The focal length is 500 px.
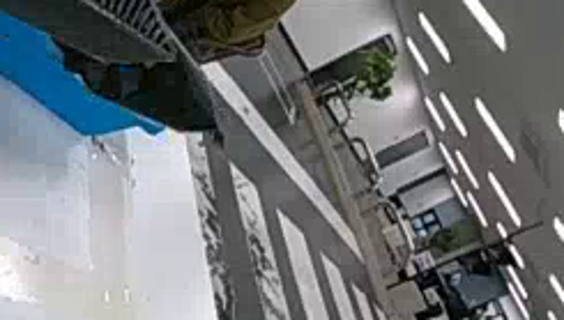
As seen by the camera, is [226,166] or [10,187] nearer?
[10,187]

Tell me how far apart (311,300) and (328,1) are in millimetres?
5683

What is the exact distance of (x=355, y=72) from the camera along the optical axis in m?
8.594

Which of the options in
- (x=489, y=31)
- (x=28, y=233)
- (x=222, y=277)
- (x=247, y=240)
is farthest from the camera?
(x=489, y=31)

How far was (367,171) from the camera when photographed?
29.156ft

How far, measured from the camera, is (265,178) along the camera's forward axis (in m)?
4.273

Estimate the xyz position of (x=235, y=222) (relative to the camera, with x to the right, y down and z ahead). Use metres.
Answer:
(-0.269, 0.387, 3.124)

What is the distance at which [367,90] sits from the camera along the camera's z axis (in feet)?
28.382

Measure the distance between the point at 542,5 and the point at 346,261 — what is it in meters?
3.353

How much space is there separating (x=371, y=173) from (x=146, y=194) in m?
8.423

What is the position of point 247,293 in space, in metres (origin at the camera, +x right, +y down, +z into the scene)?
(-0.180, 0.733, 2.743)

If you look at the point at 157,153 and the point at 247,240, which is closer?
the point at 157,153

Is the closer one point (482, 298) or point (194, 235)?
point (194, 235)

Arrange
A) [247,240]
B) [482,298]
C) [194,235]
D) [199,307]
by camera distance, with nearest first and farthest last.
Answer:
[199,307], [194,235], [247,240], [482,298]

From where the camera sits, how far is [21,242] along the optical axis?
408 millimetres

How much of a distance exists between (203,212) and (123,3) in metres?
2.621

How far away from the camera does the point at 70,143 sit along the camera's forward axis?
53.2 cm

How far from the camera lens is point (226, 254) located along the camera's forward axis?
9.075ft

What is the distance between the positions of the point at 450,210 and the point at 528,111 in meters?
3.542

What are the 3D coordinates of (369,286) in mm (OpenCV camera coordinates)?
(1151, 1662, 6362)

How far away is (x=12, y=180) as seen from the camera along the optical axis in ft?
1.432

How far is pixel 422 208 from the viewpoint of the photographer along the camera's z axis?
28.632ft

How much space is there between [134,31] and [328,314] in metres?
4.047
